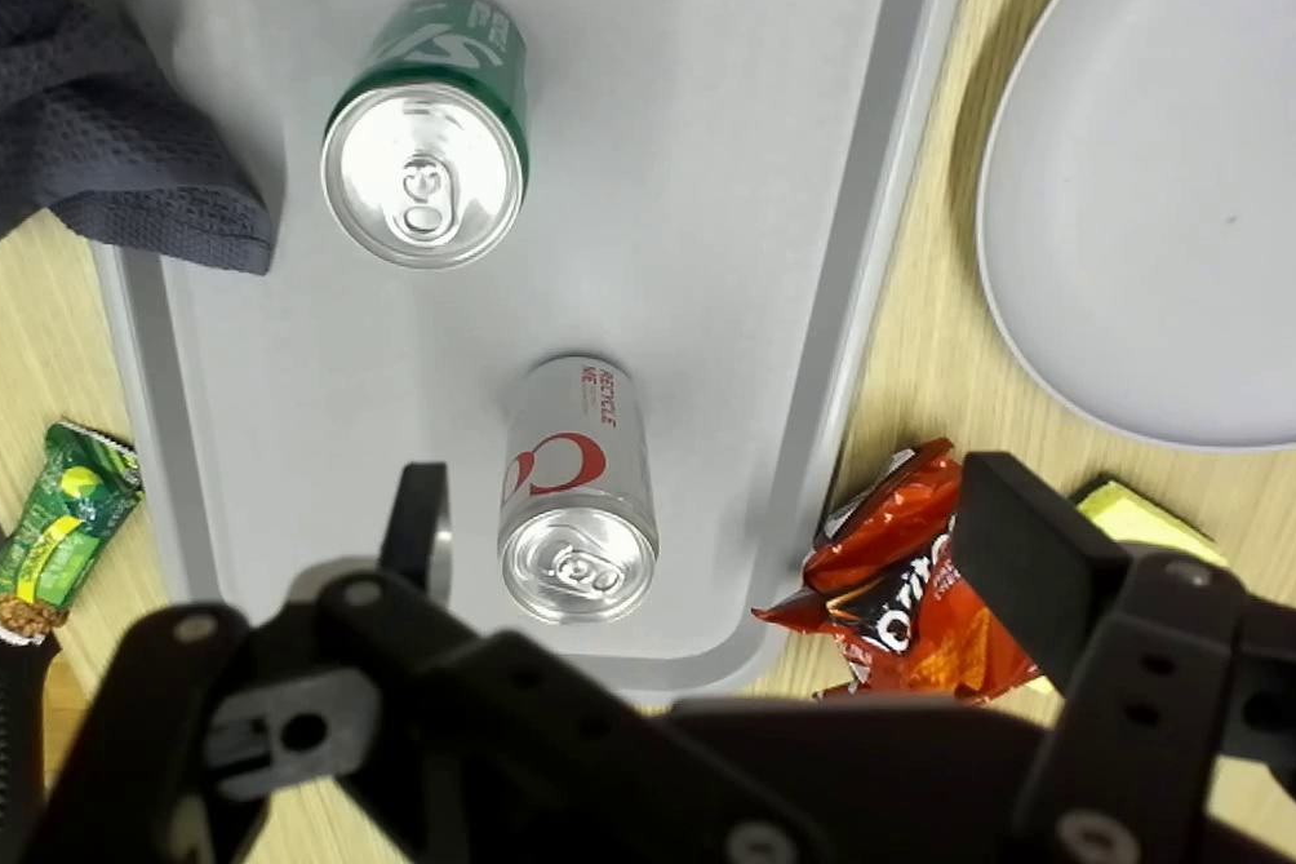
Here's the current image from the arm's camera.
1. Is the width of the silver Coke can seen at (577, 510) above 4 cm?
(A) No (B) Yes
(B)
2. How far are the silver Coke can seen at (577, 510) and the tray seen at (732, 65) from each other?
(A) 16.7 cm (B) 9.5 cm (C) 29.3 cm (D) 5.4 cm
(A)
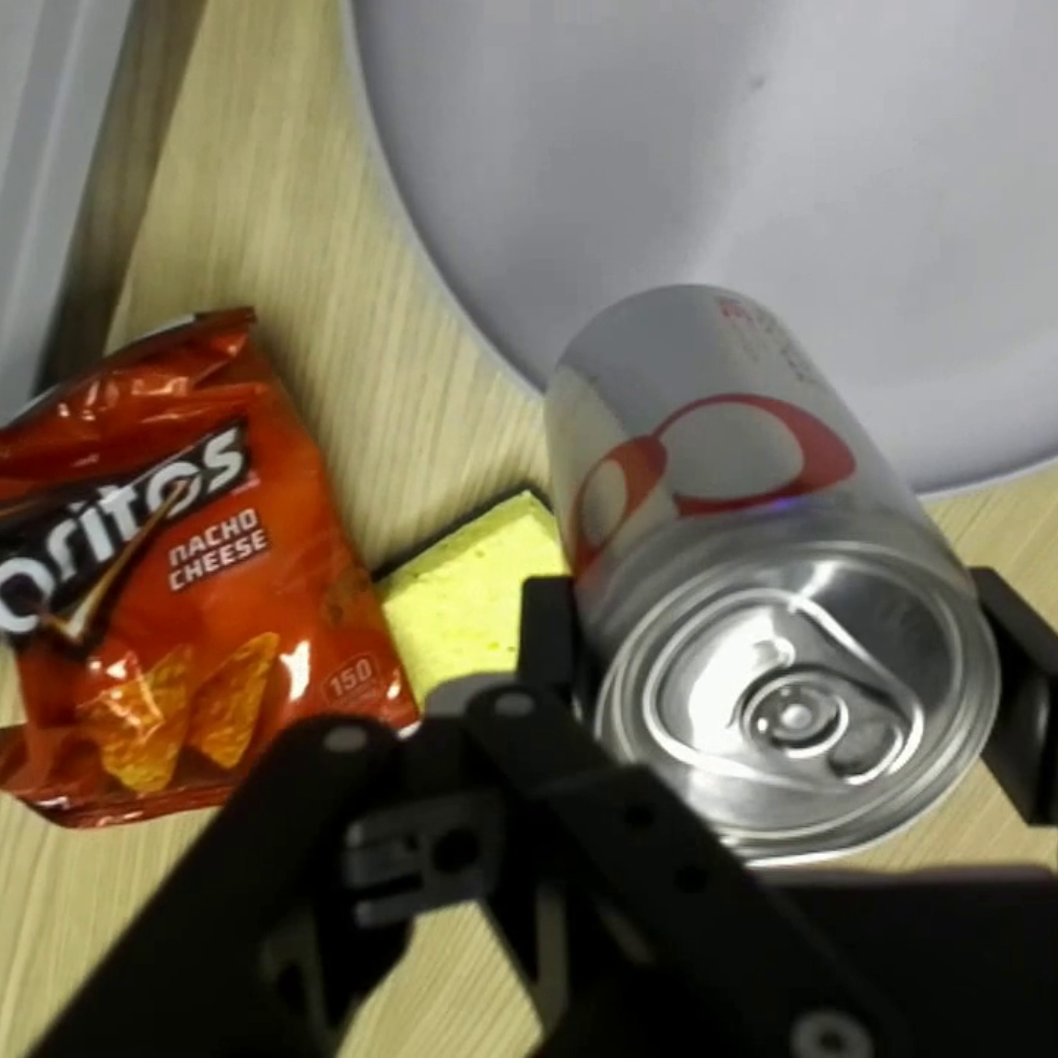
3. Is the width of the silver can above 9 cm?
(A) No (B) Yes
(A)
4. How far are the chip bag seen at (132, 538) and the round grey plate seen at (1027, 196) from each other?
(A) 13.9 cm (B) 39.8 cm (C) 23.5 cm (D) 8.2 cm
(C)
